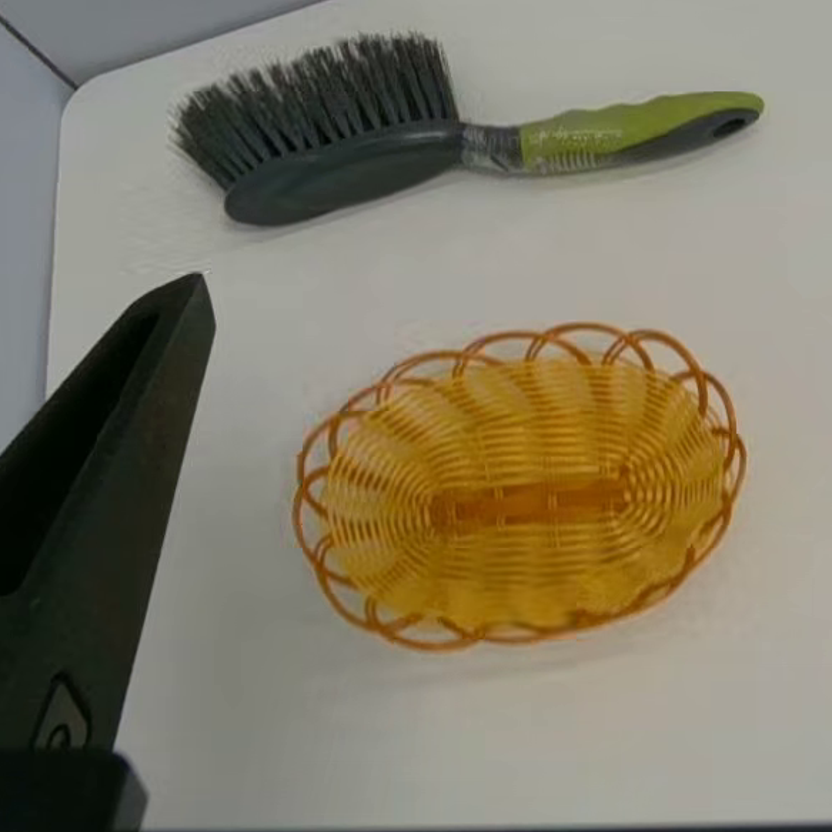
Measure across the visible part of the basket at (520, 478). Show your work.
Real span: about 18.4 cm
Opposite edges: (301, 547), (735, 427)
Apparent span = sqrt((735 - 301)^2 + (547 - 427)^2) = 450 px
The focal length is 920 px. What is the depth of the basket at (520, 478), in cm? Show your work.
Distance = focal length * real span / apparent span = 920 * 18.4 / 450 = 37.6 cm
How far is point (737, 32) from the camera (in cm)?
48.6
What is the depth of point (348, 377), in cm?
46.7
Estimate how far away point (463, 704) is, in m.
0.390
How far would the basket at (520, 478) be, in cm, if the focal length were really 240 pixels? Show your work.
Distance = focal length * real span / apparent span = 240 * 18.4 / 450 = 9.8 cm
